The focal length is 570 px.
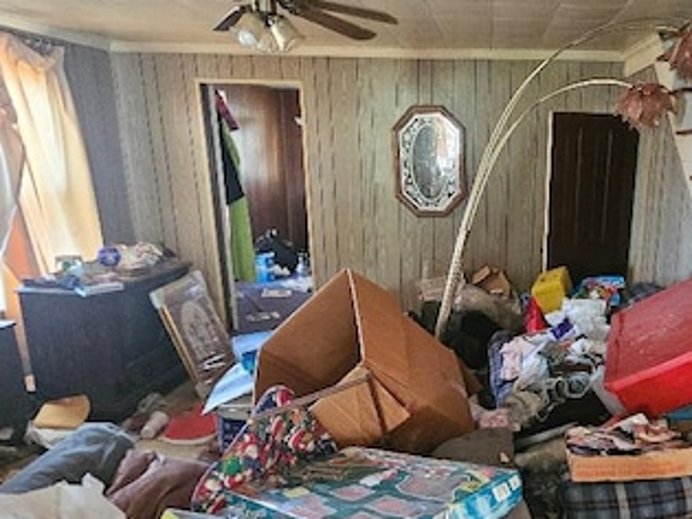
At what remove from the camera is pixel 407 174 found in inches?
167

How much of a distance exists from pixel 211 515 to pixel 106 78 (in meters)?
3.80

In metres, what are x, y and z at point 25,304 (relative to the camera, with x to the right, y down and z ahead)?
(-1.64, 0.27, 3.56)

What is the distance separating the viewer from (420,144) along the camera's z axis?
4.19 metres

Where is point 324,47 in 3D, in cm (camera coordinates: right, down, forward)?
(-9, -142, 413)

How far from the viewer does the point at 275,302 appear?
573 cm

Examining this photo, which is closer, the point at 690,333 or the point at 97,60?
the point at 690,333

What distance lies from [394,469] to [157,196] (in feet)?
12.0

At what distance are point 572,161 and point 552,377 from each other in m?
2.13

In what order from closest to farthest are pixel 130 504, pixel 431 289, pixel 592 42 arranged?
1. pixel 130 504
2. pixel 592 42
3. pixel 431 289

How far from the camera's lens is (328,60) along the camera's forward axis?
4217 millimetres

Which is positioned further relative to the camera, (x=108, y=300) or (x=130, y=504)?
(x=108, y=300)

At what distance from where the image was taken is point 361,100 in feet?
13.9

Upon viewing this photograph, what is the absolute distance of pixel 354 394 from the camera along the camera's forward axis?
156cm

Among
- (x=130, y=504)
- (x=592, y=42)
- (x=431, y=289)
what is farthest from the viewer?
(x=431, y=289)

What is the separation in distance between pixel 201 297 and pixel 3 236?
1.10 meters

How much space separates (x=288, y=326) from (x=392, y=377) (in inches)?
18.8

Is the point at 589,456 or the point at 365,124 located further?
the point at 365,124

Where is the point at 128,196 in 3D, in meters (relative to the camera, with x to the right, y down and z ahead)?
(-1.45, -0.42, 4.59)

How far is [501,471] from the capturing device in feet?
3.99

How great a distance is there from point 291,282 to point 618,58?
4.02m

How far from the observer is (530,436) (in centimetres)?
191

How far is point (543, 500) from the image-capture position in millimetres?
1617
